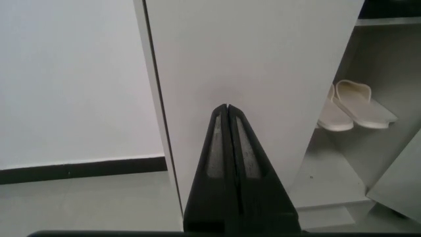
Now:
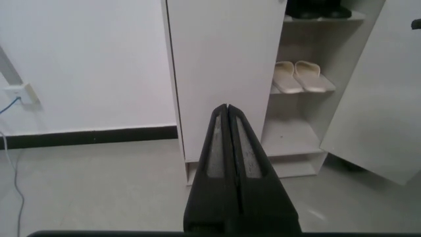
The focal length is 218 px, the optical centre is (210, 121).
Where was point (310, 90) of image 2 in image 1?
[365, 126]
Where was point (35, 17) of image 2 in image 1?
out of view
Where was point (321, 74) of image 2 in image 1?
[373, 98]
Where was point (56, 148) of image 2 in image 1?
[20, 185]
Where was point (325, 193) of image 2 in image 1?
out of view
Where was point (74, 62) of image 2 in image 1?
[31, 81]
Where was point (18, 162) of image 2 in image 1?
out of view
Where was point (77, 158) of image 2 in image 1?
[45, 200]
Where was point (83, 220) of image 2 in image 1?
out of view
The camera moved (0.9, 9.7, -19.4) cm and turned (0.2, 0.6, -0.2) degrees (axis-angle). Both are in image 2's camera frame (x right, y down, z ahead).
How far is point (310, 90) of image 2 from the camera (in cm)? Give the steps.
In image 1: (365, 126)
Lens distortion: small
With the camera's turn undone = (365, 126) rotated by (-0.2, -0.6, 0.2) degrees = (362, 127)
Parallax in x = 362 - 310 = 52 px
Pixels from centre = 362 - 210 = 152 px
Depth = (focal length · move right - pixels from centre · move ahead) / parallax = (218 · 0.9 - 152 · (-19.4)) / 52 = (196.2 - (-2948.8)) / 52 = 3145 / 52 = 60.5 cm
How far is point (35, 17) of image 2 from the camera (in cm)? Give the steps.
In image 1: out of view, so can't triangulate
Estimated depth ≈ 61.9 cm
